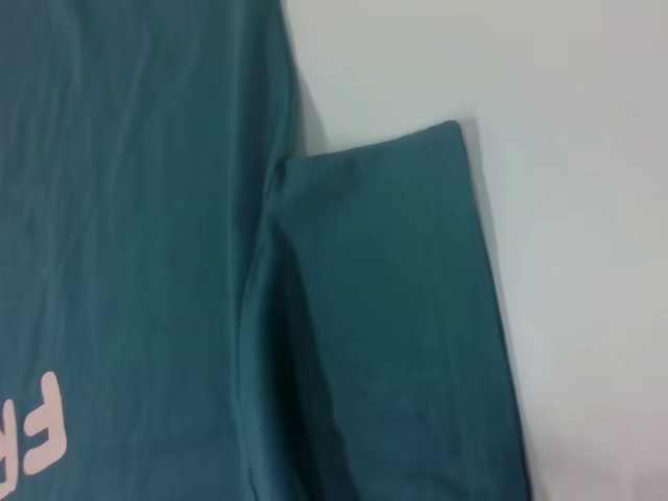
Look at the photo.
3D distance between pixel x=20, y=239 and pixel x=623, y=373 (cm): 34.1
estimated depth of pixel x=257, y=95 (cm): 31.3
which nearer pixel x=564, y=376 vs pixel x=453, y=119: pixel x=564, y=376
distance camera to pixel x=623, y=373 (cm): 20.3
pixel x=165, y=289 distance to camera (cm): 31.4
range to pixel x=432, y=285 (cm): 24.4
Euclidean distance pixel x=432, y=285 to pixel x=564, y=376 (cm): 5.8
